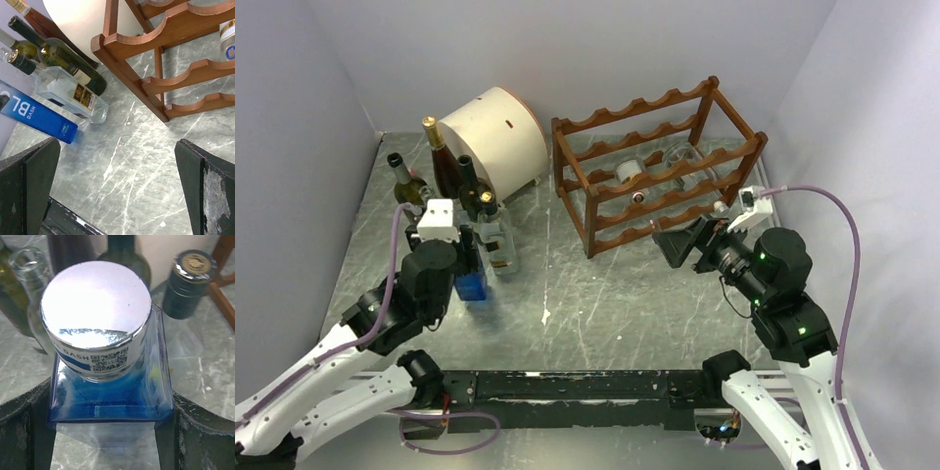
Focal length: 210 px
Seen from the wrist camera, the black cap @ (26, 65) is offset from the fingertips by 190 mm left.
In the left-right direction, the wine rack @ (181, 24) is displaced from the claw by 72 mm right.
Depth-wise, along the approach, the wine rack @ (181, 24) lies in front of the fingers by 164 mm.
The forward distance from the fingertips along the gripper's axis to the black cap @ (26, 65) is 263 mm.
